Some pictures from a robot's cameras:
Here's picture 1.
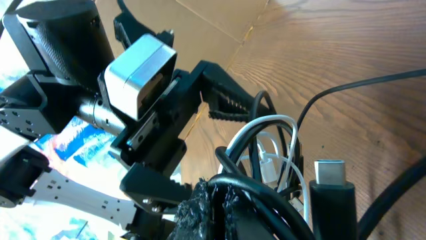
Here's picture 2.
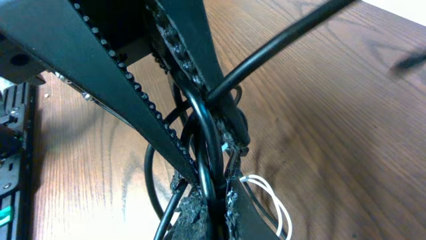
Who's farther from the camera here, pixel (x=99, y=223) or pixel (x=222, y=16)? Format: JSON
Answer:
{"value": "pixel (x=222, y=16)"}
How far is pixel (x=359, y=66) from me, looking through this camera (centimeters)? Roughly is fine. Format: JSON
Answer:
{"value_cm": 37}
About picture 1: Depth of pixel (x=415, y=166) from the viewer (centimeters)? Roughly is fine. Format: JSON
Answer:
{"value_cm": 21}
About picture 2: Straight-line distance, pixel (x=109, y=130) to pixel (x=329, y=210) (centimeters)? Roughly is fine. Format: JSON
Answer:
{"value_cm": 36}
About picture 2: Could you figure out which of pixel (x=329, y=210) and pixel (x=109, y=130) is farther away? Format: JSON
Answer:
{"value": "pixel (x=109, y=130)"}
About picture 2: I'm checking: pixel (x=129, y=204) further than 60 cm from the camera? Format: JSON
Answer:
{"value": false}
